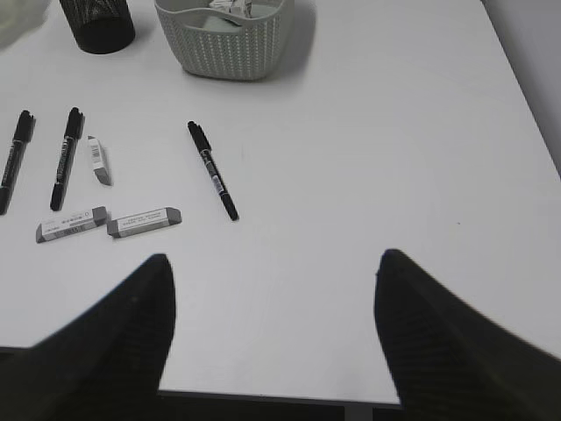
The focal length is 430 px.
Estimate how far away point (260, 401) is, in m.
0.320
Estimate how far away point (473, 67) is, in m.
0.541
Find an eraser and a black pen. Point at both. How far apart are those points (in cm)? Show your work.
Eraser: at (149, 221), depth ≈ 39.4 cm
Black pen: at (202, 142), depth ≈ 45.6 cm
Difference in the image plane ≈ 8.8 cm
Depth difference = 45.6 - 39.4 = 6.2 cm
Distance = √(difference in the image plane² + depth difference²) = √(8.8² + 6.2²) = 10.8 cm
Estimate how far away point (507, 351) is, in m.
0.073
